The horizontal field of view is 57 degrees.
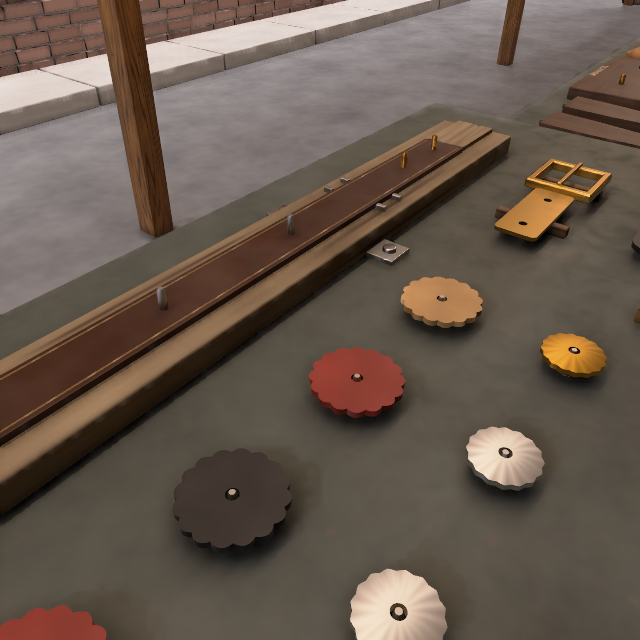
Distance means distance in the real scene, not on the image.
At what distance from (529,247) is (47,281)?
186.3 cm

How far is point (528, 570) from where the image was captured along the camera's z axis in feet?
0.762

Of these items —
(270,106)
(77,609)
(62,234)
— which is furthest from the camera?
(270,106)

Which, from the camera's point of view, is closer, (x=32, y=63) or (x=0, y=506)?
(x=0, y=506)

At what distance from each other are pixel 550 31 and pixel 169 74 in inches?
136.54

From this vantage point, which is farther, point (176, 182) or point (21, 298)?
point (176, 182)

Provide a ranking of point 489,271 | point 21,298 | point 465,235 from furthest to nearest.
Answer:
point 21,298
point 465,235
point 489,271

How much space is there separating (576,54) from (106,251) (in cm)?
406.6

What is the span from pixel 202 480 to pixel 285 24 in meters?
5.146

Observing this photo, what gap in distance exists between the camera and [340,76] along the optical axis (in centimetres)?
397.8

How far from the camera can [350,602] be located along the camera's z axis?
211 mm

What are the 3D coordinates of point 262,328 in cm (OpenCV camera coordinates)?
(-3.4, 0.5, 35.1)

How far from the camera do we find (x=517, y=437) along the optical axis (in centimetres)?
27.1

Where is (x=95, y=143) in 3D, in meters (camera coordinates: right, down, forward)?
(-1.116, -0.877, 2.955)

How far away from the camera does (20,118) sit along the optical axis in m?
3.067

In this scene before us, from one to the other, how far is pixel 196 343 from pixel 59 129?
3.239 meters

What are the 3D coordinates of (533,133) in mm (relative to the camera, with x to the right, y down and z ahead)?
(224, -196, 624)

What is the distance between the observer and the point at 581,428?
0.292 m

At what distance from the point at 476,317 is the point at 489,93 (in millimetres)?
3764

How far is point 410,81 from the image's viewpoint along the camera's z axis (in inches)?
153.76

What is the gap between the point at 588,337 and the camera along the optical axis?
0.350m

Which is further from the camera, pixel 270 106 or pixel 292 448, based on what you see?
pixel 270 106

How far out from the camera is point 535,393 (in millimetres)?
312
